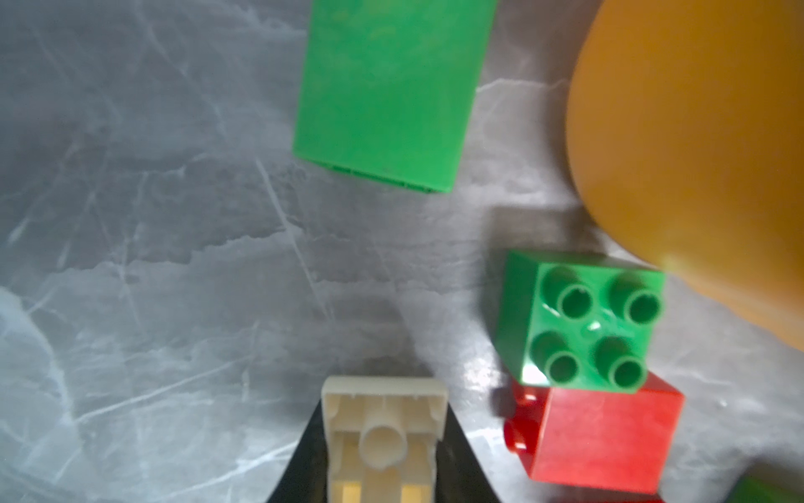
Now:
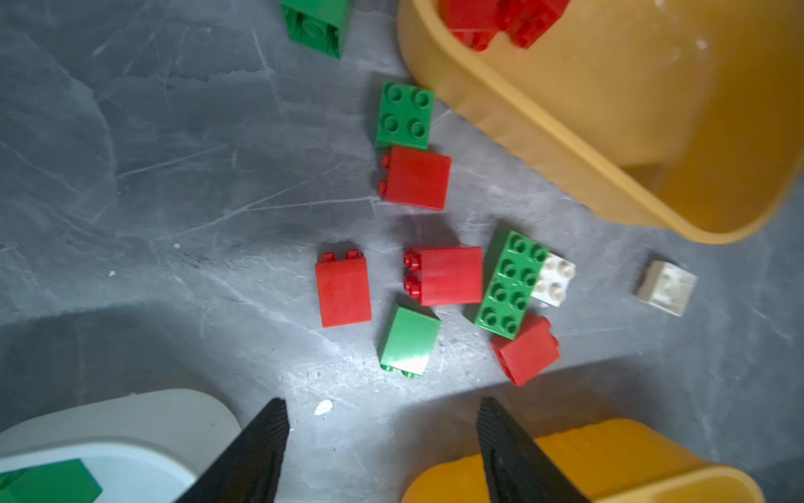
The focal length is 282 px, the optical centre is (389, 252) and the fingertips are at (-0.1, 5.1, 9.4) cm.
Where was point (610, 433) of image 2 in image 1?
out of view
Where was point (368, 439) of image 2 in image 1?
out of view
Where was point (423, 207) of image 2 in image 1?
[611, 489]
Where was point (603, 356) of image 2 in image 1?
out of view
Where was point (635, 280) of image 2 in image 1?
out of view
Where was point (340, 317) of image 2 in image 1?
out of view
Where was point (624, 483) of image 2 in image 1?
out of view
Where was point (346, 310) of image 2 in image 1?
out of view
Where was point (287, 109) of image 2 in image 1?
[329, 295]
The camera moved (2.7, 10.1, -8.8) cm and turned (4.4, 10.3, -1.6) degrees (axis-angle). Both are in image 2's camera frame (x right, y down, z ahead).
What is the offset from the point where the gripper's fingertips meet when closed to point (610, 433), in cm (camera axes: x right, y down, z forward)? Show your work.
Match in image 1: out of view, so can't triangulate
Estimated depth: about 21.4 cm
Right of the camera: about 16.9 cm
Down from the camera: about 12.9 cm
From the fingertips = (right, down, depth) - fingertips = (16.9, 12.9, 21.4) - (-0.1, 5.1, 9.4) = (17.0, 7.8, 12.0) cm
Between the fingers? no
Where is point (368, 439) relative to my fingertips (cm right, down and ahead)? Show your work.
Match in image 1: out of view, so can't triangulate
Estimated depth: about 20.2 cm
Right of the camera: about -1.5 cm
Down from the camera: about 12.5 cm
From the fingertips = (right, down, depth) - fingertips = (-1.5, 12.5, 20.2) - (-0.1, 5.1, 9.4) = (-1.4, 7.4, 10.8) cm
Between the fingers? no
